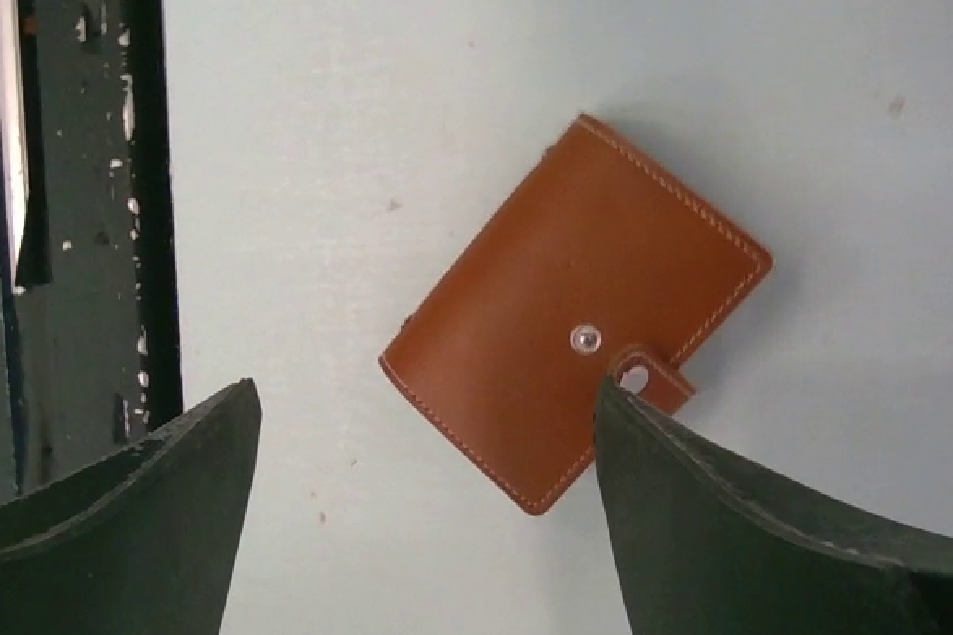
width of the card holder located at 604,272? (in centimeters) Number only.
10.2
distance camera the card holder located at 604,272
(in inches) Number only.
8.2
